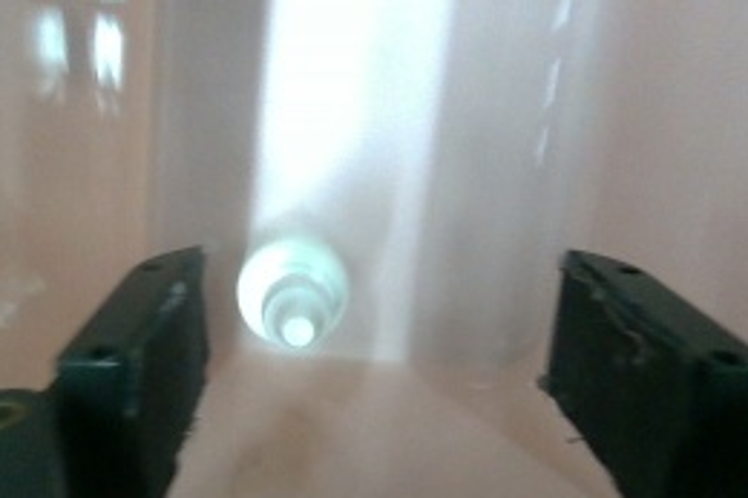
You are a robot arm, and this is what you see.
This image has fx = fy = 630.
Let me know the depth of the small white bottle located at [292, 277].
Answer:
Looks like 20.3cm.
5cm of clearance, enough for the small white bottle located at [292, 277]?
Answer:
yes
